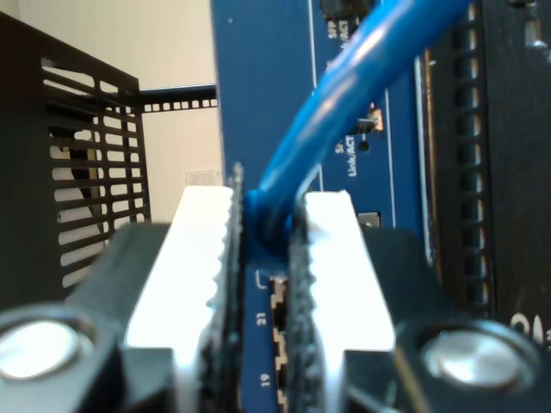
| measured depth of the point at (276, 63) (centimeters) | 12.7 |
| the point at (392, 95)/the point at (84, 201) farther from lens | point at (84, 201) |
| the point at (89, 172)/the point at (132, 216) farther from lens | point at (132, 216) |
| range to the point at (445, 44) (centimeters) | 11.7 |
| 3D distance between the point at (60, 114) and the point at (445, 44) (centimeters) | 32.4 |
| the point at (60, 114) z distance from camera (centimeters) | 37.6 |
